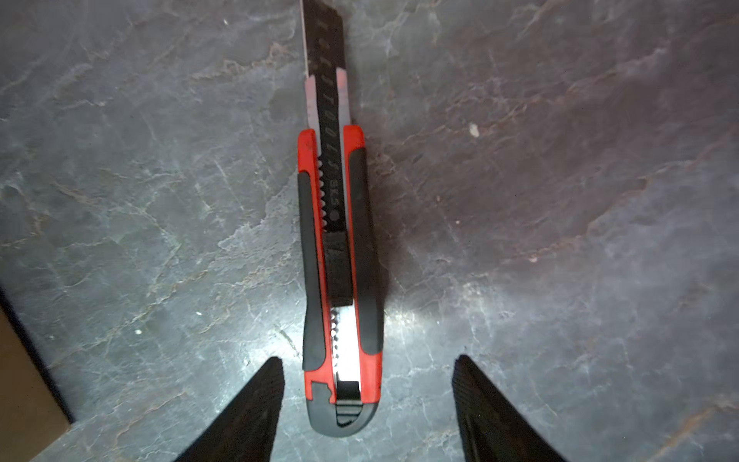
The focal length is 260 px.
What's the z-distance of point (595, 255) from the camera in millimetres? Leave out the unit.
124
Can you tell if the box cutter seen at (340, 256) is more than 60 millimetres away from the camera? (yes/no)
yes
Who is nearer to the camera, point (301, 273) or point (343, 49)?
point (343, 49)
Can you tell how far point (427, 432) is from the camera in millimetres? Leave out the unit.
145
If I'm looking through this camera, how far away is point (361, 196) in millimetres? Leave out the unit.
114
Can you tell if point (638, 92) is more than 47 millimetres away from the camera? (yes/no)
yes
